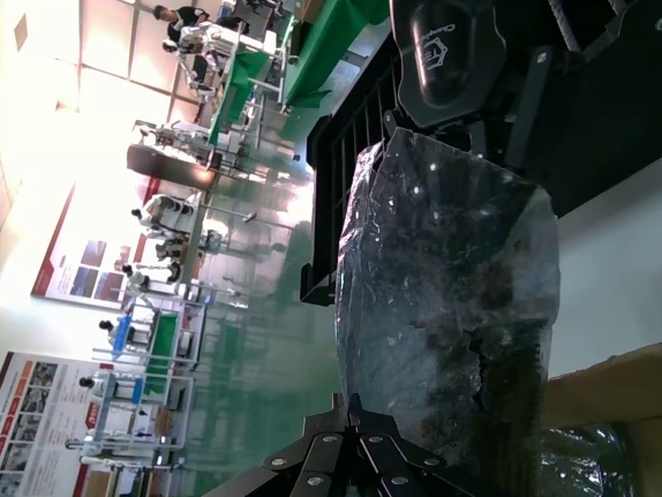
Distance of the spot at pixel (480, 343) from the lens, in cm? No need to be exact. Format: JSON
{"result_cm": 18}

Which of these two is further from the camera: the spot at pixel (279, 407), the spot at pixel (584, 314)? Format: JSON
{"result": "spot at pixel (279, 407)"}

I'd like to know the distance between the spot at pixel (129, 442) and the spot at pixel (186, 356). Give it in cm. No need to be exact. Format: JSON
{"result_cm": 124}

Is it the case that the spot at pixel (186, 356) is closer to the camera than the spot at pixel (251, 390)? Format: JSON
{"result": false}

